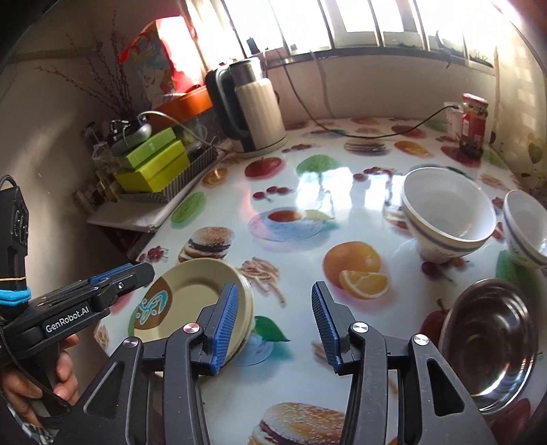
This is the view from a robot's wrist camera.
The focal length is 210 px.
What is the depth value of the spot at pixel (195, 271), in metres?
0.241 meters.
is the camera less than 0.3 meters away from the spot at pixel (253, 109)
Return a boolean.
False
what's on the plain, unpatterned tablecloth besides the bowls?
the tablecloth isn't plain, it's printed with food pictures
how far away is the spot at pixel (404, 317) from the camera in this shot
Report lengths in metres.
0.158 meters.
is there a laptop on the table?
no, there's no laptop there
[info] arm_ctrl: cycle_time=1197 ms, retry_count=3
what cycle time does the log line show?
the log line shows a cycle time of 1197 ms.
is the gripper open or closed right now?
the gripper is open, with a gap between its black fingers.
